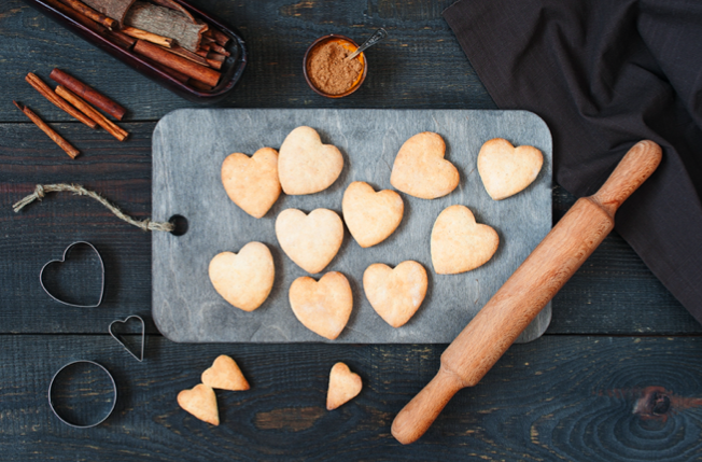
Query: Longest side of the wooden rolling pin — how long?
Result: Around 0.349m long.
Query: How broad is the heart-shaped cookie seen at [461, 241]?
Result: Just about 0.060m.
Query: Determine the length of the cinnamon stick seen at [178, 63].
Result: About 0.084m, I think.
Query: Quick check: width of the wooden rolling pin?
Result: roughly 0.039m
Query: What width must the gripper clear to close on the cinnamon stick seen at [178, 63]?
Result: It's about 0.013m across.
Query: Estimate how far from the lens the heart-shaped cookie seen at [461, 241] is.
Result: Maybe 0.552m.
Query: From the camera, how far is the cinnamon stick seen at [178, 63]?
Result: It's about 0.535m away.
